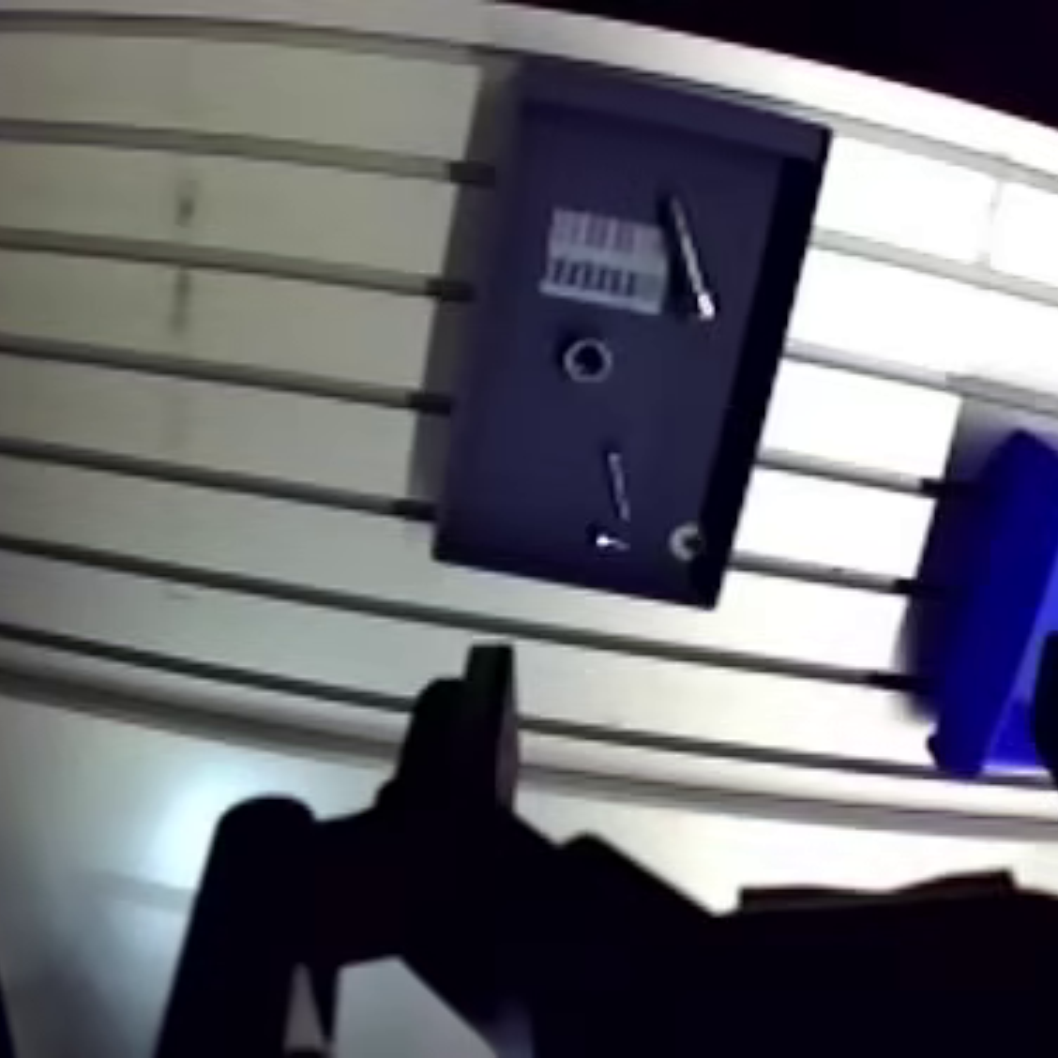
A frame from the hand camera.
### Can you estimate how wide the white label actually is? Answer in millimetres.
36 millimeters

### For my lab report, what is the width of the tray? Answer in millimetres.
126 millimeters

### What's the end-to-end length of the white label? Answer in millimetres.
52 millimeters

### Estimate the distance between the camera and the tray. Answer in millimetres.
458 millimeters

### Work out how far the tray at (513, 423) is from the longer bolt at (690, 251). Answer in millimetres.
105 millimeters

